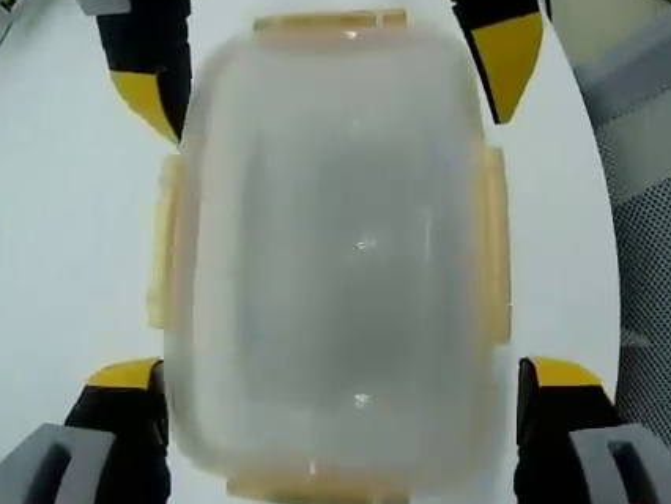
> Is the separation between the point at 309,136 and the camera under 0.3 m?
Yep.
> Find the distance between the point at 500,427 and the camera.
0.154 m.
> If you measured straight from the point at 342,167 to the point at 289,112 with a ruler, what would you get?
0.045 m.
